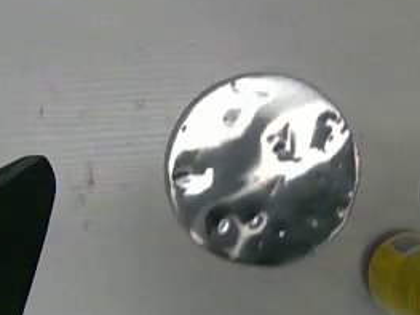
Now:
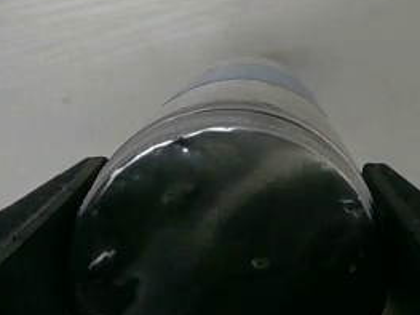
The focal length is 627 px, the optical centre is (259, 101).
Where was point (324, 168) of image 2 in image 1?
moved
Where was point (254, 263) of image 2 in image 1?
moved
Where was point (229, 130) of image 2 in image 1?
moved
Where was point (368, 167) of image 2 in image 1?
on the gripper
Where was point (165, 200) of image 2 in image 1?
moved
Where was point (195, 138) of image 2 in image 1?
moved
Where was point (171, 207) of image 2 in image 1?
moved
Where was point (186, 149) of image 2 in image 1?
moved
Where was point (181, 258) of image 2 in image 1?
moved
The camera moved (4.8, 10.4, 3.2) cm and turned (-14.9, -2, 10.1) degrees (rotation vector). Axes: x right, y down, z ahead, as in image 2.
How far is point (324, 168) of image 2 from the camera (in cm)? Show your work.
Match in image 1: it moved, so can't triangulate
Depth ≈ 10.3 cm
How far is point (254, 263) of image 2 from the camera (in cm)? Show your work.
Match in image 1: it moved, so can't triangulate
Depth ≈ 10.1 cm
